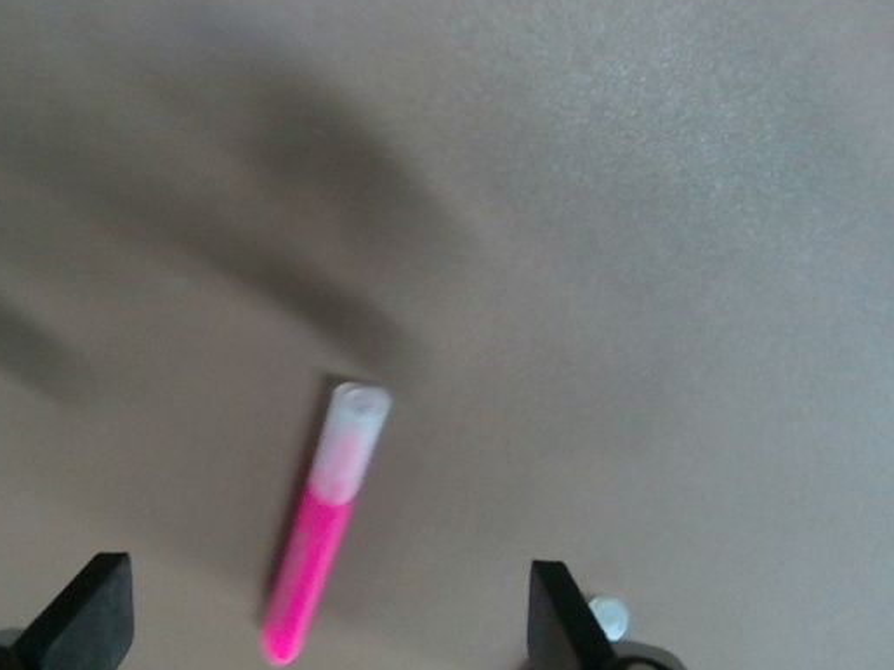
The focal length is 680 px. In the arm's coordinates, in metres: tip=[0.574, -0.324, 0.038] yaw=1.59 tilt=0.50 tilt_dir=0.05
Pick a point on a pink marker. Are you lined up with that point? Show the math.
Pink marker: at (358, 407)
Going straight down, the gripper lands at: (334, 479)
Offset right in the picture ≈ 0.008 m
Offset up in the picture ≈ 0.025 m
Picture right, in the arm's axes = (cos(yaw), sin(yaw)) = (cos(1.59), sin(1.59)) = (-0.019, 1.000)
Picture up, in the arm's axes = (-sin(yaw), cos(yaw)) = (-1.000, -0.019)
Move = offset right × picture right + offset up × picture up = 0.008 × (-0.019, 1.000) + 0.025 × (-1.000, -0.019) = (-0.025, 0.008) m
Target = tip + move = (0.574, -0.324) + (-0.025, 0.008) = (0.549, -0.316) m
Distance to move = √((-0.025)² + 0.008²) = 0.026 m
Lined up (within 0.02 m)? 0.026 ≥ 0.02, so no
